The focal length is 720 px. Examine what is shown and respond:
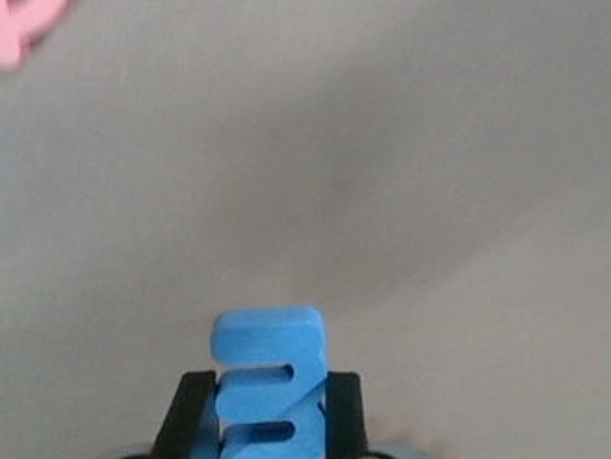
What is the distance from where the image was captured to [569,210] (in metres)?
0.206

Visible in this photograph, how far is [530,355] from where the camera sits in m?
0.221

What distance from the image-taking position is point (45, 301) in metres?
0.201

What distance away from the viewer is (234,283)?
0.204 meters

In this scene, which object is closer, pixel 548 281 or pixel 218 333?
pixel 218 333

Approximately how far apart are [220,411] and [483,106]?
0.104m

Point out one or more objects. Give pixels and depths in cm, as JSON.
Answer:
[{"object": "blue letter", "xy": [268, 393], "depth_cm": 15.4}]

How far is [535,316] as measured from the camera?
8.52 inches

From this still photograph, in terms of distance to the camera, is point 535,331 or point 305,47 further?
point 535,331

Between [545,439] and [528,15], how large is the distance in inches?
5.20

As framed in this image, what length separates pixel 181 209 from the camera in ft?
0.641

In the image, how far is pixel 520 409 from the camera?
0.746 feet

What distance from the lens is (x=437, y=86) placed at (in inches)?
7.45

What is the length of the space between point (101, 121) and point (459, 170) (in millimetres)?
97

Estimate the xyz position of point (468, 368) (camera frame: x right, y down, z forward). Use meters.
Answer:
(0.049, 0.041, 0.221)

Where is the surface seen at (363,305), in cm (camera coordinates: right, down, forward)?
(1.7, 2.1, 21.0)

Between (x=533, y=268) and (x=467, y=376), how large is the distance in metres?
0.039

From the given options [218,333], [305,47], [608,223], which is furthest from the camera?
[608,223]
